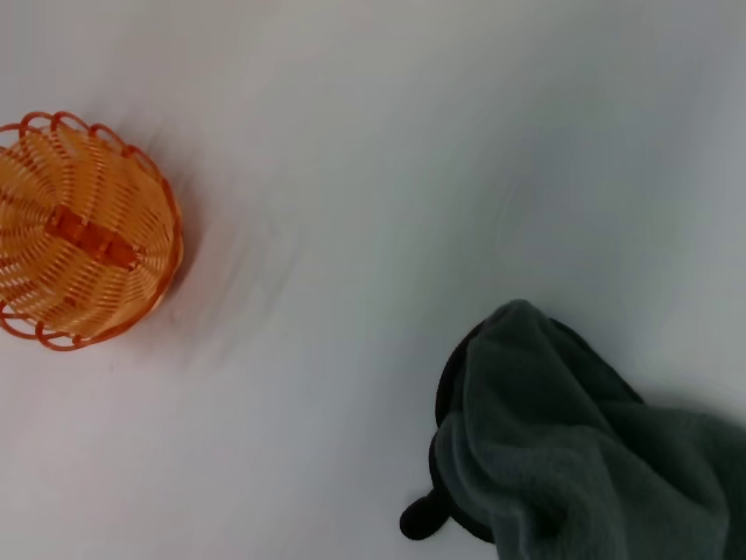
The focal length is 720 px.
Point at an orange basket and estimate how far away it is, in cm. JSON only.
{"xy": [91, 245], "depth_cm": 41.7}
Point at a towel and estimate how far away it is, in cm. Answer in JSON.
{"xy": [555, 466], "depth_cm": 30.5}
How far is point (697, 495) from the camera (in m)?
0.34
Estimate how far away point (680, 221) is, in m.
0.37
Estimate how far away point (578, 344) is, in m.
0.36
